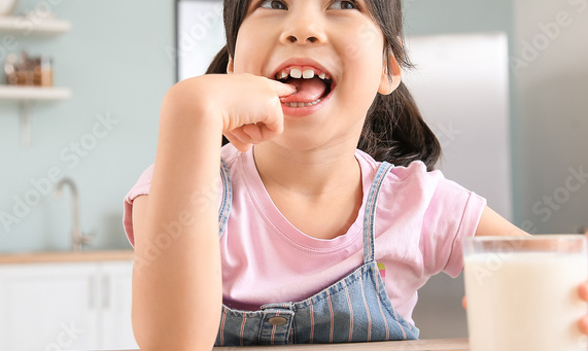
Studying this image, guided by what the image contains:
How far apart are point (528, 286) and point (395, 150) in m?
0.98

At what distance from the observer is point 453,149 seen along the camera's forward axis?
12.7 feet

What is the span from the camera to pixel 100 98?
12.6ft

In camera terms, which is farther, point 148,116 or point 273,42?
point 148,116

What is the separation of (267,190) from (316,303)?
10.6 inches

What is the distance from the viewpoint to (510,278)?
64 cm

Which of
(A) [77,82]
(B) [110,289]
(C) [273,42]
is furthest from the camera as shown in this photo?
(A) [77,82]

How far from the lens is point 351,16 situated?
1.22m

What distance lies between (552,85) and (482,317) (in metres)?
3.90

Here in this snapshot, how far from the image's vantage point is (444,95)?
3890 mm

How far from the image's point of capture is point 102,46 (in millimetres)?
3831

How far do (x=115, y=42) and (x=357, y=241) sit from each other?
2891mm

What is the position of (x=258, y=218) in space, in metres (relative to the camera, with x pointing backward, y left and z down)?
(-1.29, 0.06, 0.07)

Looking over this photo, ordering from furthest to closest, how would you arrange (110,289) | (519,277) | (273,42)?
(110,289)
(273,42)
(519,277)

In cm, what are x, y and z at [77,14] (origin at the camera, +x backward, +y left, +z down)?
(-379, 106, -79)

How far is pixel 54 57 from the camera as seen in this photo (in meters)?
3.75

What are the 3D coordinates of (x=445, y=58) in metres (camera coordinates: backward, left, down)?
(-3.91, -0.76, -0.59)

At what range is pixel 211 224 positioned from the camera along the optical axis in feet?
2.85

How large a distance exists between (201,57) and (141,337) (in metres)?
3.23

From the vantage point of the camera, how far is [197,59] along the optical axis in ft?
13.0

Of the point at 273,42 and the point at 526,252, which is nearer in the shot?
the point at 526,252

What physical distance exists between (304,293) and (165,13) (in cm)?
298

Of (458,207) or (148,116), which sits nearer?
(458,207)
